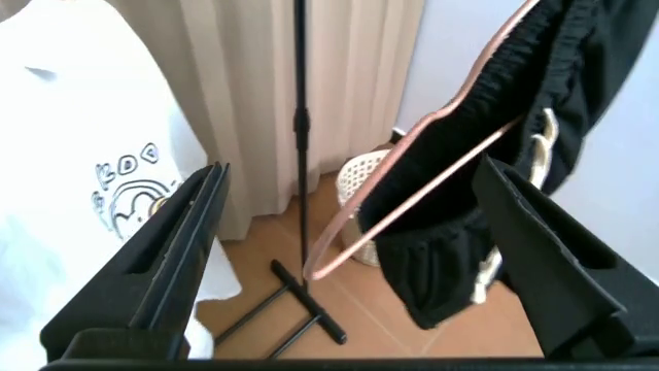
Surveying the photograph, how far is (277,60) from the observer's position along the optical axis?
0.983m

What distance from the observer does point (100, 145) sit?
1.429 ft

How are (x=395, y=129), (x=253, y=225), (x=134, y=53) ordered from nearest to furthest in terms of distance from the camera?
(x=134, y=53) → (x=253, y=225) → (x=395, y=129)

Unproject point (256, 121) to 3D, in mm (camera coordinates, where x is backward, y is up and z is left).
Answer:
(-1113, 204, 229)

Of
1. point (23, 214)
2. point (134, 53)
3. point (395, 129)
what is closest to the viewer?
point (23, 214)

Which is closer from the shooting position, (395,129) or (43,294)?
(43,294)

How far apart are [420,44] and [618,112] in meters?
0.777

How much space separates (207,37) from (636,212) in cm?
152.8

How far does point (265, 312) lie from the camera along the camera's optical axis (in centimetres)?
120.0

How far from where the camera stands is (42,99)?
0.348 m

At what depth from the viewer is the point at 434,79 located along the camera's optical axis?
5.071 ft

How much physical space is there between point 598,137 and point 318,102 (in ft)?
3.264

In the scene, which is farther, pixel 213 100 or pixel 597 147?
pixel 597 147

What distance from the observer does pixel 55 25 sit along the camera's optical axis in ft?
1.185

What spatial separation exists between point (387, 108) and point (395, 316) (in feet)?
3.213

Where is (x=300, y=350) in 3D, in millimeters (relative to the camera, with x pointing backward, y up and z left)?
(-1113, -557, 87)

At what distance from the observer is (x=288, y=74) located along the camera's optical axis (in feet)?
3.523

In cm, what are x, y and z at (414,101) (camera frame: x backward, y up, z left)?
(-169.0, 40.8, -44.0)

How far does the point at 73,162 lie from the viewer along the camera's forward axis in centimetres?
39.4

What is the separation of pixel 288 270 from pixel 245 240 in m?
0.240

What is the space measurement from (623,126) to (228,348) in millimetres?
1494

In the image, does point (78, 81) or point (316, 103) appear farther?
point (316, 103)

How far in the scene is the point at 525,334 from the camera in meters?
1.197
